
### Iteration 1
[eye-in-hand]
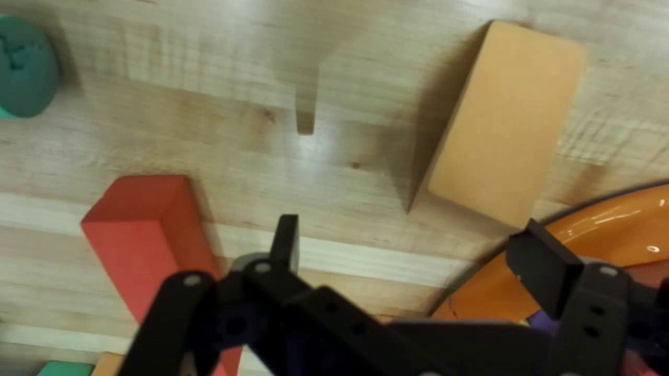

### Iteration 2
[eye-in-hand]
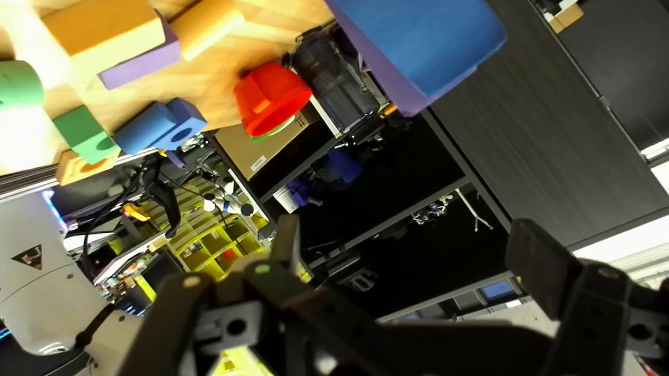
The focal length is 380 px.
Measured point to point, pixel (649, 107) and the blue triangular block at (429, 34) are 4510 mm apart.
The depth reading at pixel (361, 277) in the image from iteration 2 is 1697 mm.
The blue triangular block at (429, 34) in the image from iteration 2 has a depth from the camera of 137 mm.
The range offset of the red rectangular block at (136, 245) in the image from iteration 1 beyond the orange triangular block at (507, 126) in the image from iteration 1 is 40 mm.
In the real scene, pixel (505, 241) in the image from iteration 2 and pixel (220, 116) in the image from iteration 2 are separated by 1043 mm, point to point.
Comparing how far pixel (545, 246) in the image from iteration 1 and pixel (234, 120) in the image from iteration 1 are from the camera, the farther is pixel (234, 120) in the image from iteration 1.
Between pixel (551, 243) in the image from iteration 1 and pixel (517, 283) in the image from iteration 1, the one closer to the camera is pixel (551, 243) in the image from iteration 1.
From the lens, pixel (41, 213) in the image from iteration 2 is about 591 mm away.
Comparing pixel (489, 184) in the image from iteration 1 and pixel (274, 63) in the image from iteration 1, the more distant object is pixel (274, 63) in the image from iteration 1.
